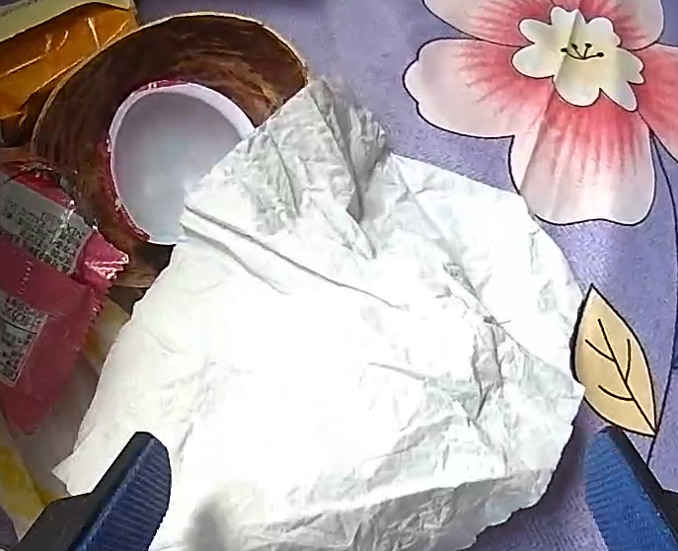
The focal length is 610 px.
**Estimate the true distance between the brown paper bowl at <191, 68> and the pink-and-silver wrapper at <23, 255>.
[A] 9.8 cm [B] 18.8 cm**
[A] 9.8 cm

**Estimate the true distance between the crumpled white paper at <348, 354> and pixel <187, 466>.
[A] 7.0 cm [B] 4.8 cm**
[B] 4.8 cm

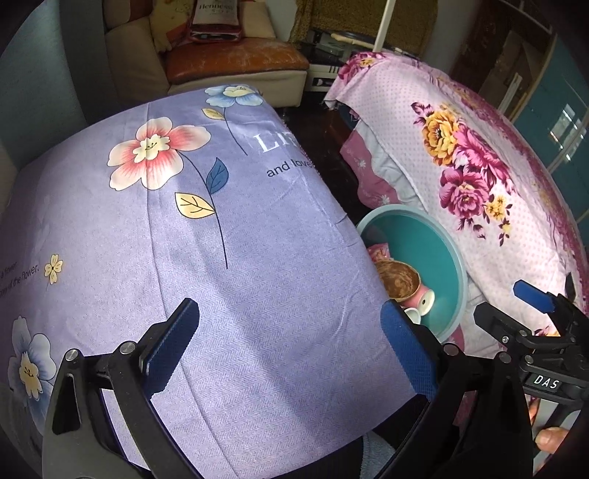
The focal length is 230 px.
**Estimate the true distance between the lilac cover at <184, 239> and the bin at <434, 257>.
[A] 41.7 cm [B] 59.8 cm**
[A] 41.7 cm

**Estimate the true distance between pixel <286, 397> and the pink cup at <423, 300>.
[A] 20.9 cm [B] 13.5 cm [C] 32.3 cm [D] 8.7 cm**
[C] 32.3 cm

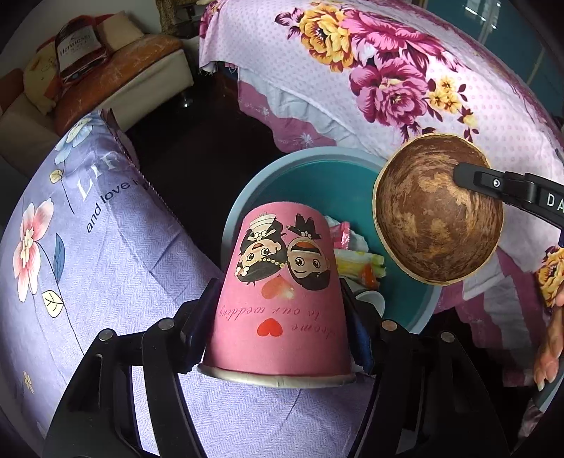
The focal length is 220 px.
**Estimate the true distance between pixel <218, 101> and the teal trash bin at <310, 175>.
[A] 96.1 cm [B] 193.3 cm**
[A] 96.1 cm

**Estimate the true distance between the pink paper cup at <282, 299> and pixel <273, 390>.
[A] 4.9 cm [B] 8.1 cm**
[B] 8.1 cm

